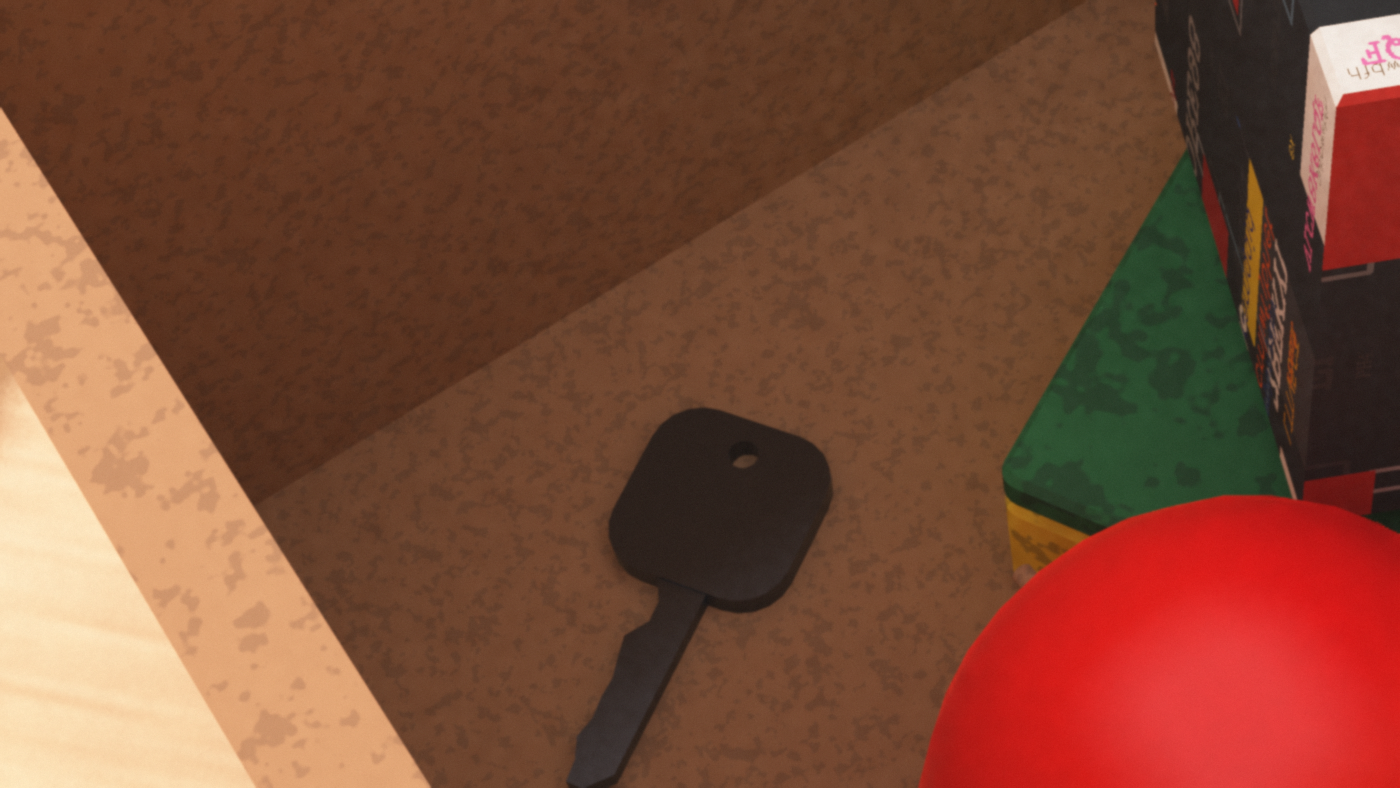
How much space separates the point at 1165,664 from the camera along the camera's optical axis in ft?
0.869

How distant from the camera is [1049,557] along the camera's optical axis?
33.9cm

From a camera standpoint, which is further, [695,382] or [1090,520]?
[695,382]

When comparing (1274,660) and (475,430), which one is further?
(475,430)

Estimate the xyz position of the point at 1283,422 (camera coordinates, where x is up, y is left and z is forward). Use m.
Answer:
(-0.003, -0.064, 0.309)

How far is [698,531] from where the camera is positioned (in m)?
0.358

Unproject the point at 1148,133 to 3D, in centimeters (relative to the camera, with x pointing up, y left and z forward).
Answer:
(3.6, -6.1, 38.4)

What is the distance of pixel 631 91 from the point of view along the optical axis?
355 mm

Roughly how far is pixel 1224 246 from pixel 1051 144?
0.199 feet

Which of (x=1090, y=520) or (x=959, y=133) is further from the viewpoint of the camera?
(x=959, y=133)

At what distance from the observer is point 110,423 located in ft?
0.591

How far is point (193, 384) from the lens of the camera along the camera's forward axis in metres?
0.349

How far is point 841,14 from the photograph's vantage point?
0.368m

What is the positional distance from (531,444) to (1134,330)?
8.4 cm

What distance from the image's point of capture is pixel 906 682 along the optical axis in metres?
0.346

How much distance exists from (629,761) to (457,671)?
1.03 inches
